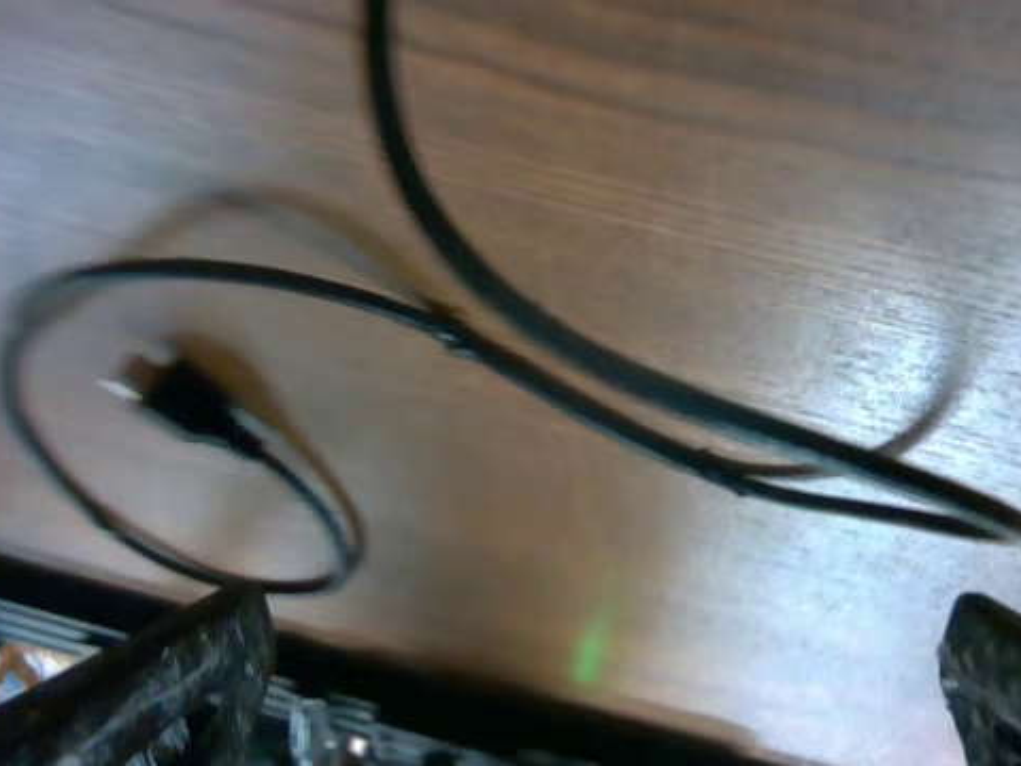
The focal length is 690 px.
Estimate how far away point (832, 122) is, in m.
0.143
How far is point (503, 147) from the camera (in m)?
0.163
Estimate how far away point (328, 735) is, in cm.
37.6
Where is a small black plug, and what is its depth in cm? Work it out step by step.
Position in the image: (173, 390)
Endpoints: (172, 430), (209, 375)
Span in the image = √((209 − 172)² + (430 − 375)²) = 66 px
Actual span ≈ 2.2 cm
Distance = focal length × actual span ÷ span in the image = 690 × 2.2 ÷ 66 = 23.0 cm
